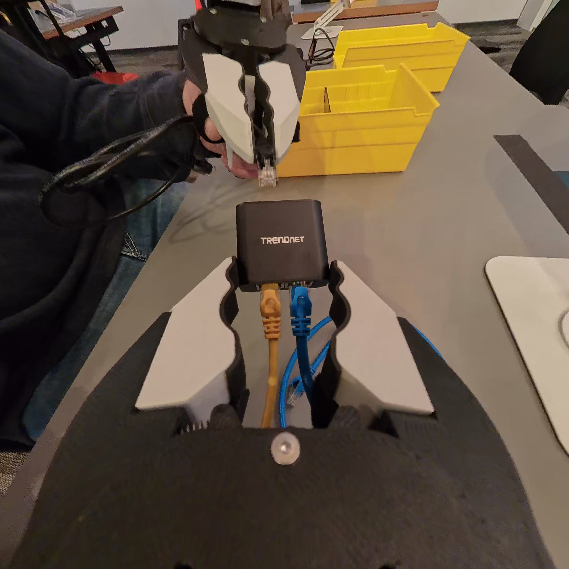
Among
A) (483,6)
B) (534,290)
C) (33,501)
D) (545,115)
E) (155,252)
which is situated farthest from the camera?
(483,6)

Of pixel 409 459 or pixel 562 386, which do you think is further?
pixel 562 386

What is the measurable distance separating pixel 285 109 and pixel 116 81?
3302 mm

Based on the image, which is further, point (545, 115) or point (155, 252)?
point (545, 115)

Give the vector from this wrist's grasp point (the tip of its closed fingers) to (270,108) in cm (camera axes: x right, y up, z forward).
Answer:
(-1.0, 10.8, 1.3)

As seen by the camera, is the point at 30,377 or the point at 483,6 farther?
the point at 483,6

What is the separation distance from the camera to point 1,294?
23.4cm

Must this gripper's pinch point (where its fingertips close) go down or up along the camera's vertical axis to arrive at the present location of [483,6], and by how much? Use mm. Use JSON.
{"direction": "up", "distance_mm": 3839}

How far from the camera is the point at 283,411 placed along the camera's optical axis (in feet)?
0.718

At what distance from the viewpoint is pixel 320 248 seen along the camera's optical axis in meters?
0.136

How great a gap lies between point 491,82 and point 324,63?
0.537 metres

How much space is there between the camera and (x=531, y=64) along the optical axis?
88.2 centimetres

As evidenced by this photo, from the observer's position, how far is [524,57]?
933 millimetres

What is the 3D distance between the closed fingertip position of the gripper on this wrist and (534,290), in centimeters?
31.0

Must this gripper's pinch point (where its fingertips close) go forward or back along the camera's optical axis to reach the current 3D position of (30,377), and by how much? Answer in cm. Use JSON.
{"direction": "forward", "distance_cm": 12.4}

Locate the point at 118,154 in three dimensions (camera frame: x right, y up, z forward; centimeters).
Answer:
(-10.6, 8.3, 15.2)

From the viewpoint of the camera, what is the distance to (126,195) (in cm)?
42.4

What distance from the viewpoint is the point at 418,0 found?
1.262 meters

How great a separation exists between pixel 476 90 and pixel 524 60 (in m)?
0.649

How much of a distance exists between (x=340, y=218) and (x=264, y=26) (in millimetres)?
232

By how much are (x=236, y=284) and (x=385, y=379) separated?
86 millimetres

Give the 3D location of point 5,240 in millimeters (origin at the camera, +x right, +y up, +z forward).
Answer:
(-280, 44, 240)

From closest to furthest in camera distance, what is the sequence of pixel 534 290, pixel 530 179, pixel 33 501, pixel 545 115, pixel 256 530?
1. pixel 256 530
2. pixel 33 501
3. pixel 534 290
4. pixel 530 179
5. pixel 545 115

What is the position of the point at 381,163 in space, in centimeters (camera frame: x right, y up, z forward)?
(16.8, 21.0, 41.4)

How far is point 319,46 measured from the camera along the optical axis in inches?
40.55

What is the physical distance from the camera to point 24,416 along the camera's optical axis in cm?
27.8
